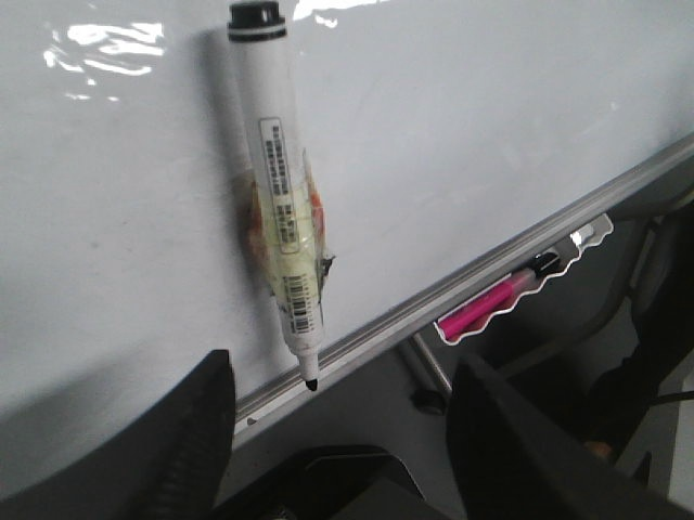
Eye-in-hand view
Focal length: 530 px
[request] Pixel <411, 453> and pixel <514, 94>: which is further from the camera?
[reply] pixel <411, 453>
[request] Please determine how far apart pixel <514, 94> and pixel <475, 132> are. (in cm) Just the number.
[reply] 2.9
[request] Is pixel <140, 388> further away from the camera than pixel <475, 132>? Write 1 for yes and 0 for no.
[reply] 0
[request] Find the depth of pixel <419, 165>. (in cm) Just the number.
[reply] 22.6
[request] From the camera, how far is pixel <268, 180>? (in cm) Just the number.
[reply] 15.7
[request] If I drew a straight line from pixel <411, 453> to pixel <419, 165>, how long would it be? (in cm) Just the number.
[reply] 101.7
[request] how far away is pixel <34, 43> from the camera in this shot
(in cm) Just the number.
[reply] 12.7
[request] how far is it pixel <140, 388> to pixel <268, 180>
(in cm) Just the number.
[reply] 8.4
